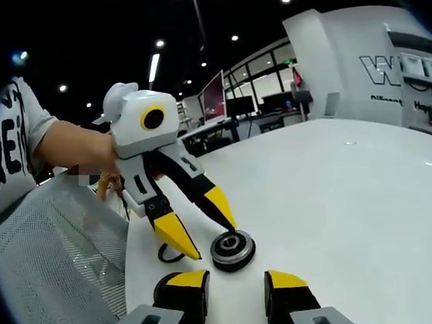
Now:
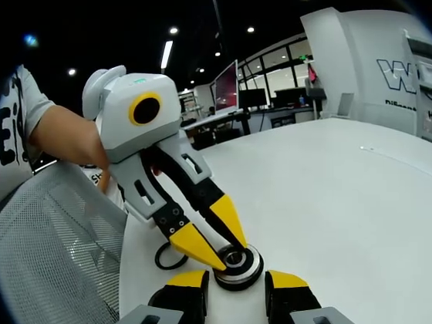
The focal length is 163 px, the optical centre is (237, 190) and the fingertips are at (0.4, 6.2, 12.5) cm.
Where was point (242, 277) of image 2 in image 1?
[236, 257]
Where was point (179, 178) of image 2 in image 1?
[178, 177]
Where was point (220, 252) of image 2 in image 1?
[217, 239]
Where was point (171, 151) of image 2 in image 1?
[172, 154]
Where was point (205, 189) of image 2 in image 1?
[200, 182]
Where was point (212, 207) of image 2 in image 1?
[206, 194]
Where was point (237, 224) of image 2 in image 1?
[227, 208]
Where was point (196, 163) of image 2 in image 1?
[192, 164]
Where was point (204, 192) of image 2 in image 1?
[199, 184]
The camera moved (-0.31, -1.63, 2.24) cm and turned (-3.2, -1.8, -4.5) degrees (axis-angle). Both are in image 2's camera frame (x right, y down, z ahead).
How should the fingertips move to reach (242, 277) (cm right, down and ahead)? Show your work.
Match in image 1: (236, 257)
Lens distortion: too large to triangulate
Depth ≈ 11.4 cm
Right of the camera ≈ 0.4 cm
Down from the camera ≈ 6.7 cm
From the fingertips = (right, down, depth) - fingertips = (0.4, 6.7, 11.4) - (0.4, 6.2, 12.5) = (0.0, 0.5, -1.1) cm
If I closed now, would that point be between the fingertips? yes
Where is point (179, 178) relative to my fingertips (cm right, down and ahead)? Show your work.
Match in image 1: (178, 177)
Lens distortion: too large to triangulate
Depth ≈ 14.5 cm
Right of the camera ≈ -5.4 cm
Down from the camera ≈ -1.1 cm
From the fingertips = (right, down, depth) - fingertips = (-5.4, -1.1, 14.5) - (0.4, 6.2, 12.5) = (-5.8, -7.3, 2.0) cm
If I closed now, would that point be between the fingertips? no
